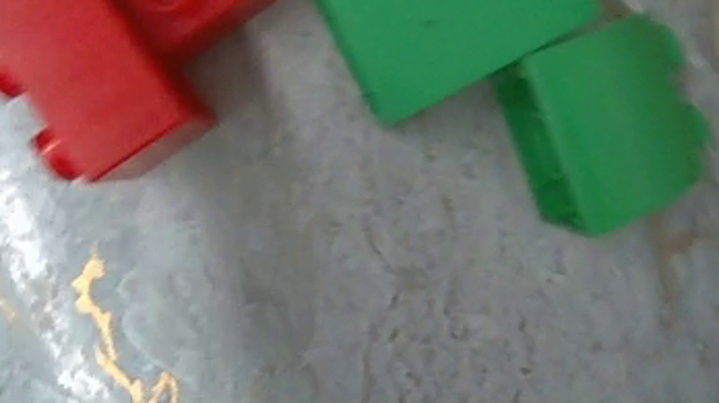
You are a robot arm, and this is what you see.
Prompt: Hit the small green brick at [602, 127] from its right side, as seen in the image: would it move toward the picture's middle?
Response: yes

Prompt: With sorted(objs, key=lambda o: o.x), would the small green brick at [602, 127] appear before or after a detection at the image's centre column?
Response: after

